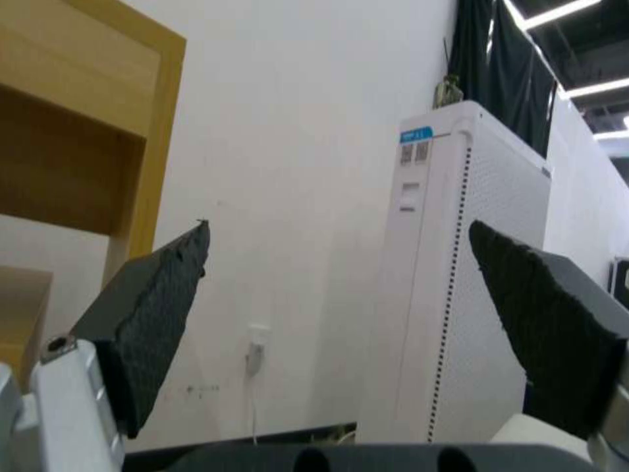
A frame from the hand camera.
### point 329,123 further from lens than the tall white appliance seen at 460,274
Yes.

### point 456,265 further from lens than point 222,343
No.

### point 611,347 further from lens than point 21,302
No.

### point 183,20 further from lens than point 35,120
Yes.

